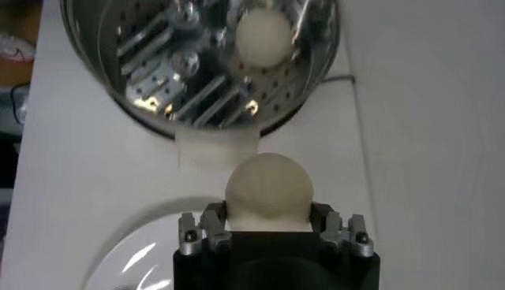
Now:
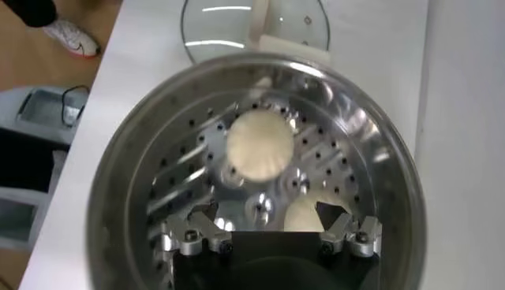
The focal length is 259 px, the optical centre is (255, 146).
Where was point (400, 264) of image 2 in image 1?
[325, 30]
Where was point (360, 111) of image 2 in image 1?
out of view
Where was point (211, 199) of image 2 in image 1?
[171, 39]
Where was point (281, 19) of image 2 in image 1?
out of view
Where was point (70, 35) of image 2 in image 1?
[4, 41]
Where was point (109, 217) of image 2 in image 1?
[82, 36]
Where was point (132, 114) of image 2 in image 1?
out of view
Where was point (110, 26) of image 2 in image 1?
hidden
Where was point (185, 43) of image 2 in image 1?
out of view
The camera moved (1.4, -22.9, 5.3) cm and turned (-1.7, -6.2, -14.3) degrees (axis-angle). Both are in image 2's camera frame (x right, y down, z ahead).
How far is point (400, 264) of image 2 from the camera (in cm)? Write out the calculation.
Same point in image 1: (325, 30)
Lens distortion: small
Corrected for the turn = (325, 30) rotated by (1.7, 6.2, 14.3) degrees = (386, 41)
Disparity in y = 41 - 264 = -223 px
Pixels from centre = 41 - 146 = -105 px
Depth = (focal length * move down - pixels from centre * move ahead) / disparity = (259 * (-22.9) - (-105) * 5.3) / (-223) = (-5931.1 - (-556.5)) / (-223) = -5374.6 / (-223) = 24.1 cm
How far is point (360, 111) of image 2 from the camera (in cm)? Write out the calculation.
Same point in image 1: out of view, so can't triangulate
Depth by eye ~ 25.4 cm
